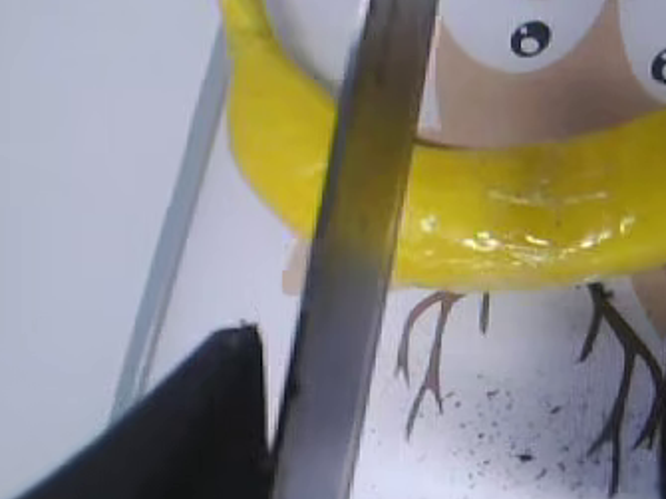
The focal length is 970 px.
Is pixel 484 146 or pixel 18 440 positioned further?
pixel 18 440

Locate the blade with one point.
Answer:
(384, 158)

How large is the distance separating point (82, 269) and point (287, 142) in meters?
0.092

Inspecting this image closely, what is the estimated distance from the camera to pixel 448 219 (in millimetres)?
238

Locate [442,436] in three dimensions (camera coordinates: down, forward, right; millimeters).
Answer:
(52, 278, 31)

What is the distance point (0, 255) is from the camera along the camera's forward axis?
0.336 metres

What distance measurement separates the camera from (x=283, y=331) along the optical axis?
0.979ft

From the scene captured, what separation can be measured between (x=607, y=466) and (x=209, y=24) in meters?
0.183

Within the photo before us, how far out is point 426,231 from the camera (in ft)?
0.783

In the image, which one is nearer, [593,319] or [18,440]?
[593,319]

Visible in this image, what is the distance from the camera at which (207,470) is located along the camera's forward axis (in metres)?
0.102

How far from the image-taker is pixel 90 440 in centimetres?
31.7

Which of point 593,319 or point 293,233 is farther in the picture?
point 293,233

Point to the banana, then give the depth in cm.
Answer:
(601,187), 23.0 cm

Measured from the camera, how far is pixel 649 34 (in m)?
0.269

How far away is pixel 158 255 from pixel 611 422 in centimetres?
14.6

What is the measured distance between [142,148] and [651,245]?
0.170 m

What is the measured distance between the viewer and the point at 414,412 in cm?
28.1

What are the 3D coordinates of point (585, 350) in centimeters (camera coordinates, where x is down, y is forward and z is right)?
(2.8, 26.7, 6.9)
